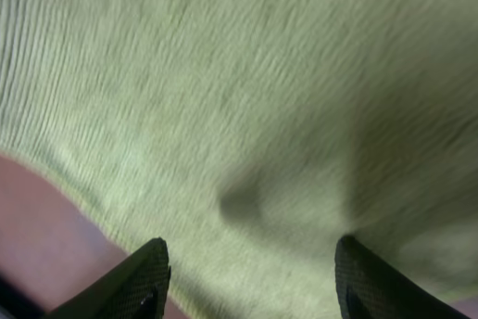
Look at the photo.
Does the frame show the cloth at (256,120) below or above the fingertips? The cloth at (256,120) appears above the fingertips in the frame.
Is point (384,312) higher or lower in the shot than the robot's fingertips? In the shot, point (384,312) appears lower than the robot's fingertips.
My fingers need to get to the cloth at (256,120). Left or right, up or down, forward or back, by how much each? Shift 0.2 cm right, 4.3 cm up and 1.1 cm forward.
